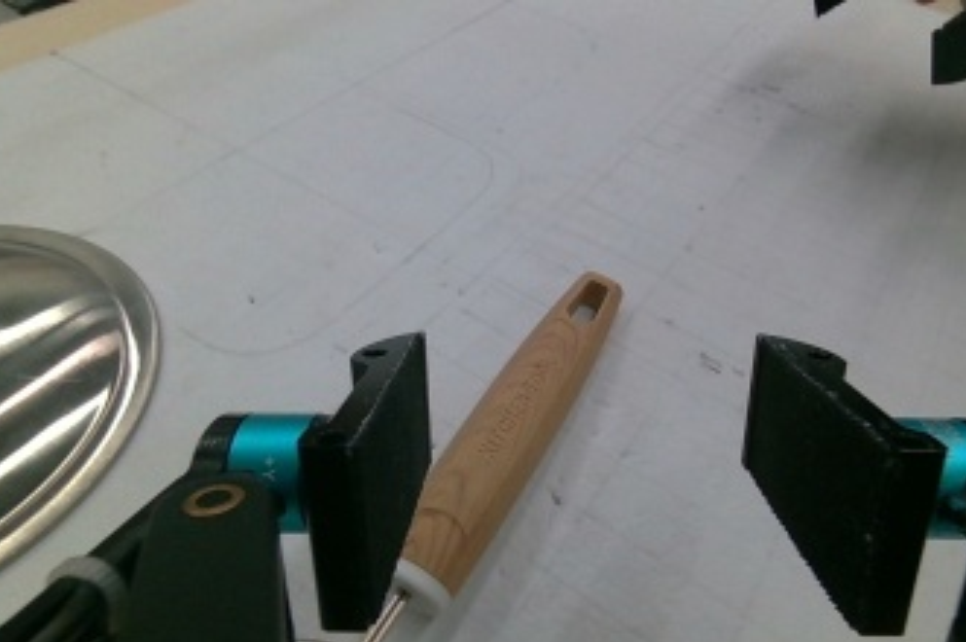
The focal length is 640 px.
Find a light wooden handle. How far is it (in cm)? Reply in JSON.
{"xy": [491, 456], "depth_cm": 16.5}
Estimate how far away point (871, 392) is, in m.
0.21
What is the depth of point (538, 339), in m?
0.20
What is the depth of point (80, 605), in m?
0.06
